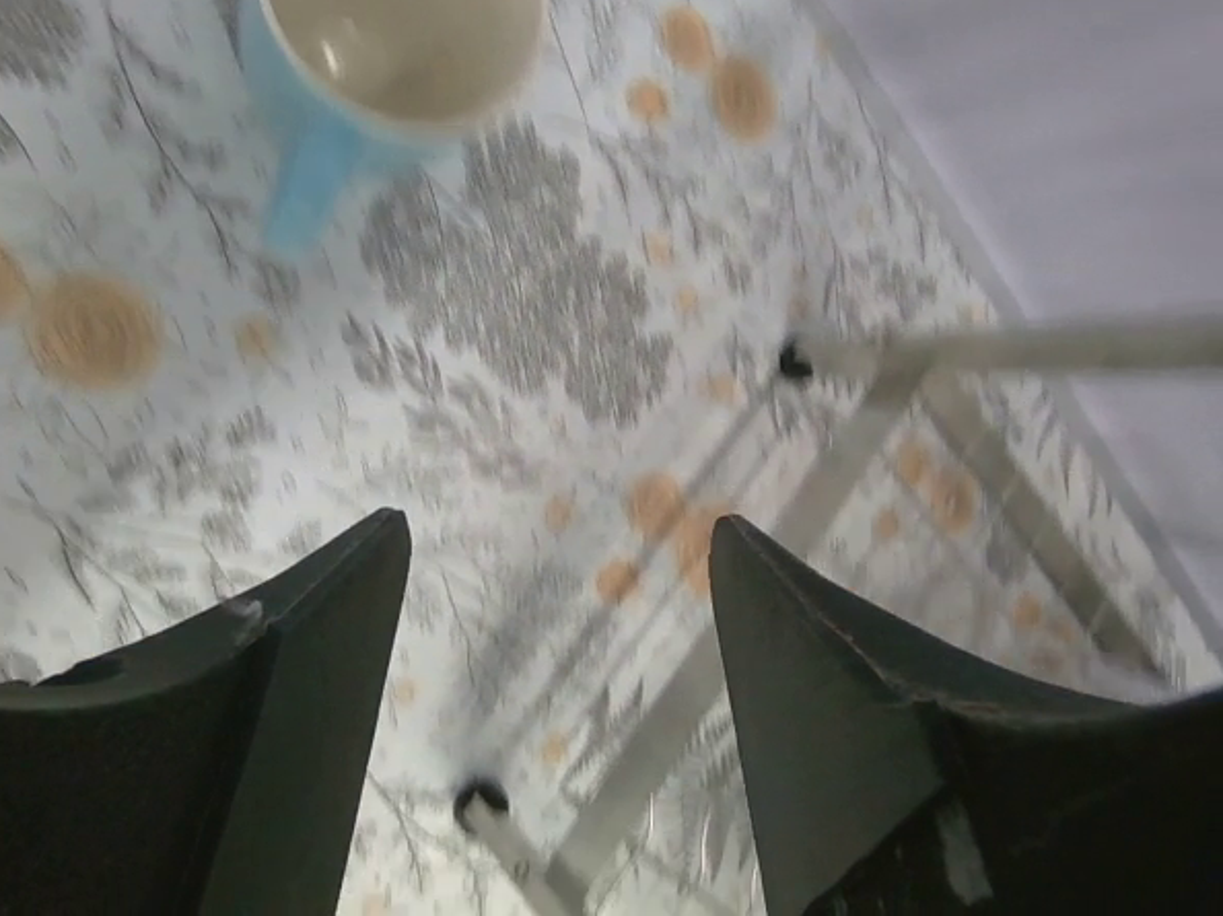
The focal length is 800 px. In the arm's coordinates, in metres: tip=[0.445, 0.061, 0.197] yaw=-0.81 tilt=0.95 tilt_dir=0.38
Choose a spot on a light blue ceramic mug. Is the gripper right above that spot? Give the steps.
Light blue ceramic mug: at (388, 40)
Going straight down, the gripper lands at: (337, 471)
Offset right in the picture ≈ 0.017 m
Offset up in the picture ≈ 0.169 m
Picture right, in the arm's axes = (cos(yaw), sin(yaw)) = (cos(-0.81), sin(-0.81)) = (0.689, -0.724)
Picture up, in the arm's axes = (-sin(yaw), cos(yaw)) = (0.724, 0.689)
Move = offset right × picture right + offset up × picture up = 0.017 × (0.689, -0.724) + 0.169 × (0.724, 0.689) = (0.134, 0.104) m
Goal = tip + move = (0.445, 0.061) + (0.134, 0.104) = (0.579, 0.165) m
Length of the move = √(0.134² + 0.104²) = 0.170 m
Lined up (within 0.02 m)? 0.170 ≥ 0.02, so no
